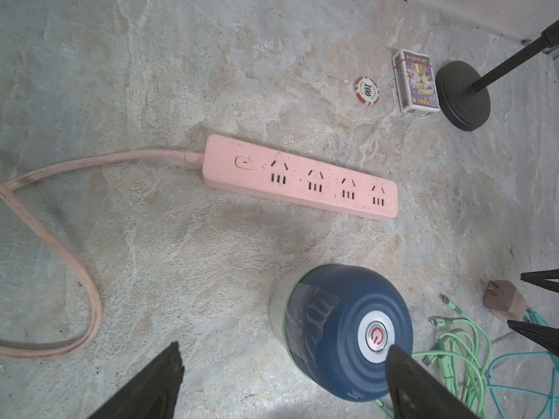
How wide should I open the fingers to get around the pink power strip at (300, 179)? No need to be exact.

around 5 centimetres

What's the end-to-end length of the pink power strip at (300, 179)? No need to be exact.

around 22 centimetres

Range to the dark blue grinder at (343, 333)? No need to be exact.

around 14 centimetres

